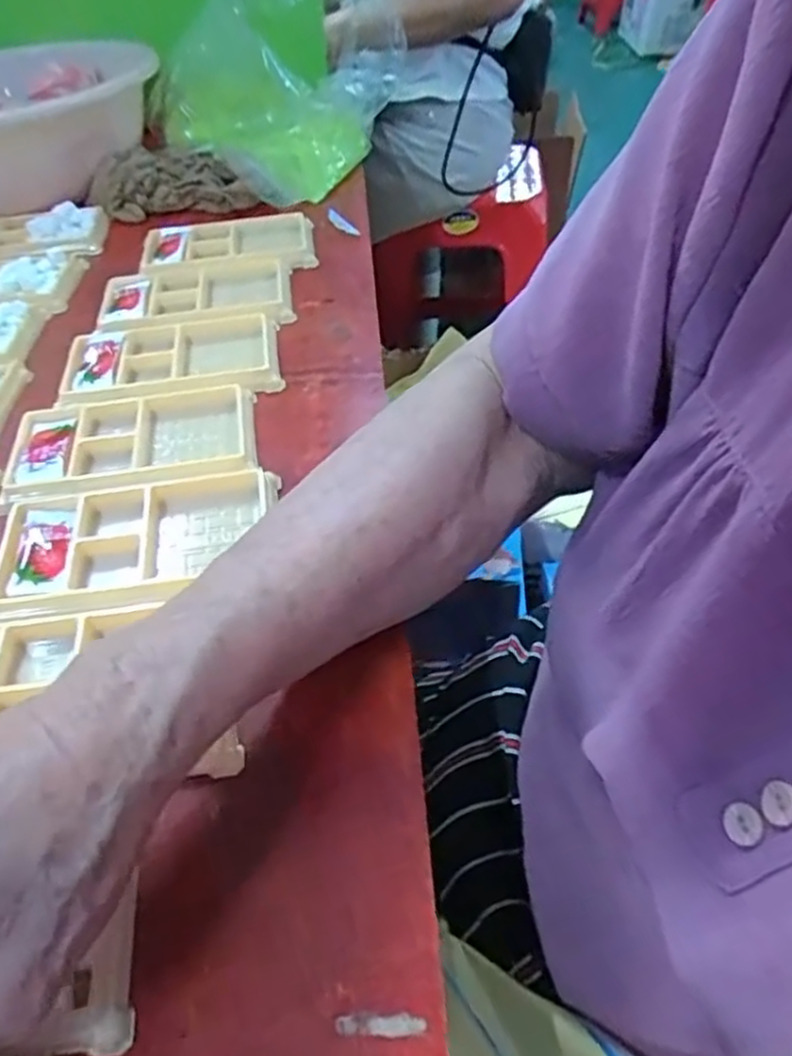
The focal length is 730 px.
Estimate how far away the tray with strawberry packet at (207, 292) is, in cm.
51.3
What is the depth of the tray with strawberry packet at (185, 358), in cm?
45.5
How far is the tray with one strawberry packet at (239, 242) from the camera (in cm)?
56.3
